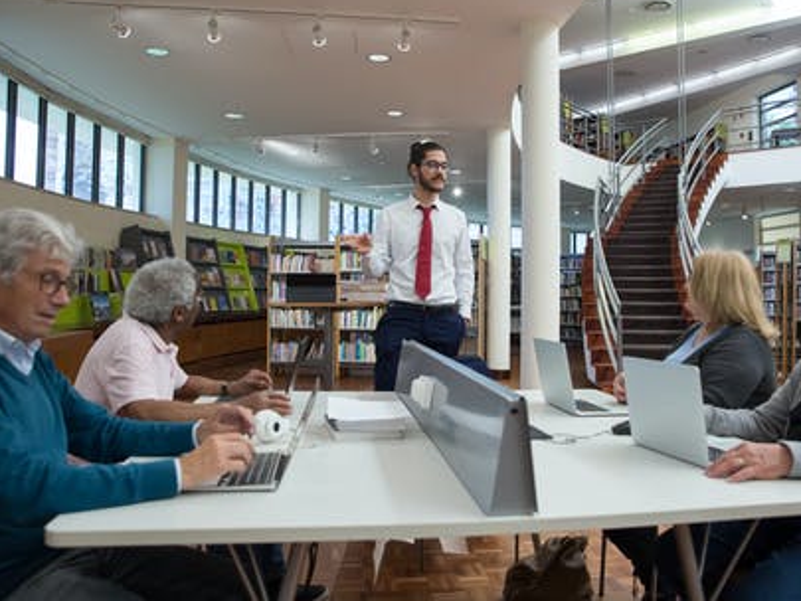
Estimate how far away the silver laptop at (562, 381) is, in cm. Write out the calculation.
Endpoints: (536, 338), (613, 416)
Physical span ≈ 33.8 cm
Span in pixels = √((613 − 536)² + (416 − 338)²) = 110 px
Focal length ≈ 700 px
Depth = focal length × physical span / span in pixels = 700 × 33.8 / 110 = 215.1 cm
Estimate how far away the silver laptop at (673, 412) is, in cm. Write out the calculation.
Endpoints: (625, 358), (707, 466)
Physical span ≈ 28.6 cm
Span in pixels = √((707 − 625)² + (466 − 358)²) = 136 px
Depth = focal length × physical span / span in pixels = 700 × 28.6 / 136 = 147.2 cm
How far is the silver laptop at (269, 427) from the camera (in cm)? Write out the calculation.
Endpoints: (311, 337), (203, 492)
Physical span ≈ 35.4 cm
Span in pixels = √((311 − 203)² + (492 − 337)²) = 189 px
Depth = focal length × physical span / span in pixels = 700 × 35.4 / 189 = 131.1 cm
